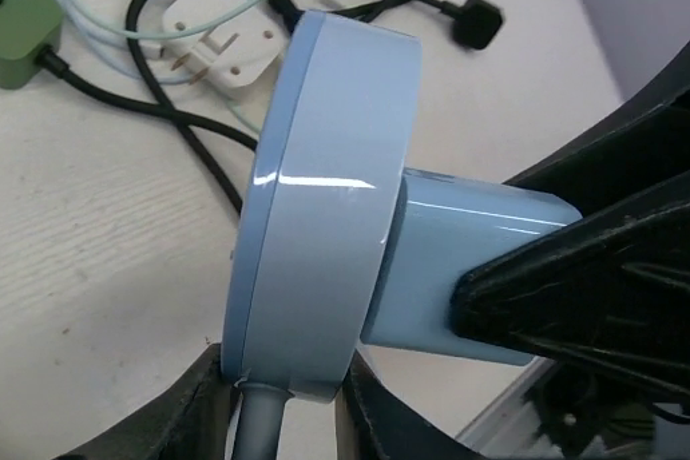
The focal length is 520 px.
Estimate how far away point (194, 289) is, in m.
0.297
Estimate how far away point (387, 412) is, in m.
0.094
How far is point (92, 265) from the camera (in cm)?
27.1
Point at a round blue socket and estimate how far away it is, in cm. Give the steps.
Pixel: (292, 79)
Edge pixels: (222, 371), (307, 13)
Size in the image = √((307 − 222)² + (371 − 13)²) = 368 px
Actual size ≈ 8.0 cm
Distance from the camera = focal length × actual size / size in the image = 520 × 8.0 / 368 = 11.3 cm
